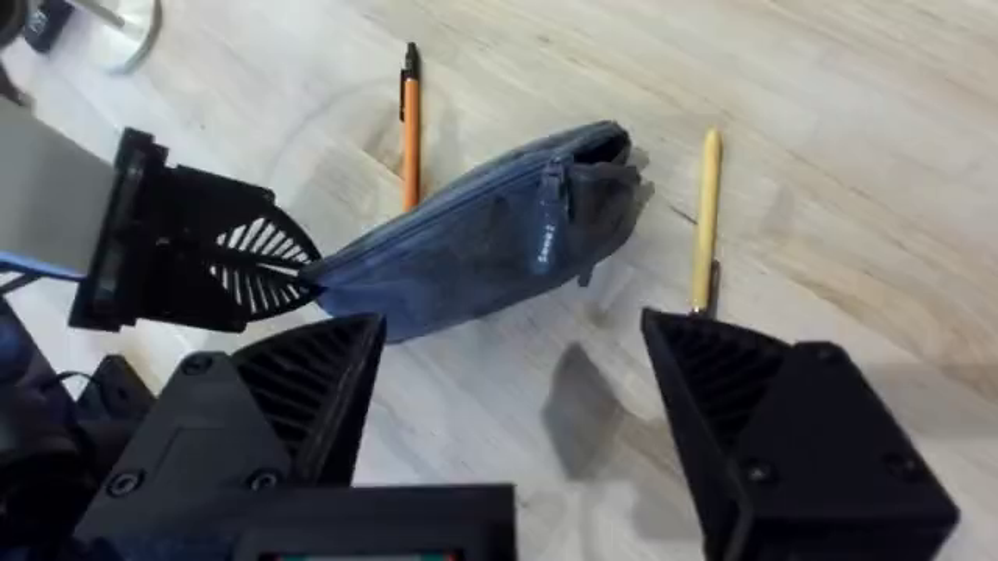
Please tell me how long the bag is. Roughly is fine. 20 centimetres
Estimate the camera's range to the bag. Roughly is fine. 32 centimetres
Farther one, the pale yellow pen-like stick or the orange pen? the orange pen
